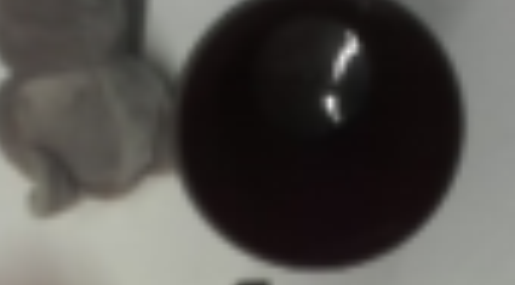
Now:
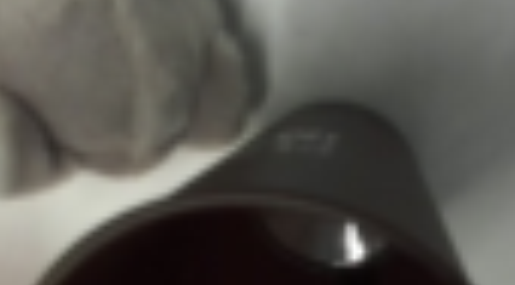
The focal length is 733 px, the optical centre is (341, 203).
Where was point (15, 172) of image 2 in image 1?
[51, 200]
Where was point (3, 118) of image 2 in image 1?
[42, 166]
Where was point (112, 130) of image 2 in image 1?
[107, 168]
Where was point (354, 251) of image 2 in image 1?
hidden
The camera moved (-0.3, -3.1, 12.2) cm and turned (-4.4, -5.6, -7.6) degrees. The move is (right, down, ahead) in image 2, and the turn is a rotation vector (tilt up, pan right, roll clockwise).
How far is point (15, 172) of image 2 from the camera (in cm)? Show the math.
Match in image 1: (51, 200)
Lens distortion: small
Without the rotation = (51, 200) rotated by (4.4, 5.6, 7.6) degrees = (136, 112)
Disparity in x = 136 - 15 = 121 px
Pixels from centre = 136 - 341 = -205 px
Depth = (focal length * move right - pixels from centre * move ahead) / disparity = (733 * (-0.3) - (-205) * 12.2) / 121 = (-219.9 - (-2501)) / 121 = 2281.1 / 121 = 18.9 cm
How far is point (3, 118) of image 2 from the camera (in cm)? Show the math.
Match in image 1: (42, 166)
Lens distortion: small
Without the rotation = (42, 166) rotated by (4.4, 5.6, 7.6) degrees = (131, 78)
Disparity in x = 131 - 3 = 128 px
Pixels from centre = 131 - 341 = -210 px
Depth = (focal length * move right - pixels from centre * move ahead) / disparity = (733 * (-0.3) - (-210) * 12.2) / 128 = (-219.9 - (-2562)) / 128 = 2342.1 / 128 = 18.3 cm
